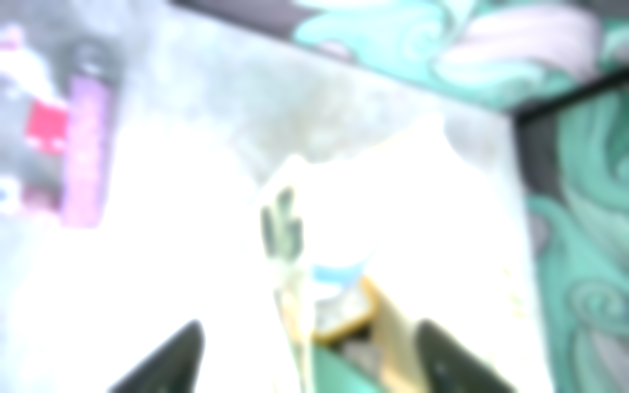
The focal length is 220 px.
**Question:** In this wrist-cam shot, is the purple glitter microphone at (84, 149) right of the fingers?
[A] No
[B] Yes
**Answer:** [A] No

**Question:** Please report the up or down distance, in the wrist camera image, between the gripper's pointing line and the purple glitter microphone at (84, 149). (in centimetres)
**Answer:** up by 1.6 cm

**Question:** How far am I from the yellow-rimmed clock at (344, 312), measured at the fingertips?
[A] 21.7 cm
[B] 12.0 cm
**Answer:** [A] 21.7 cm

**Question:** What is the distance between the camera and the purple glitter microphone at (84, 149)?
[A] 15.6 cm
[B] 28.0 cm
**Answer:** [B] 28.0 cm

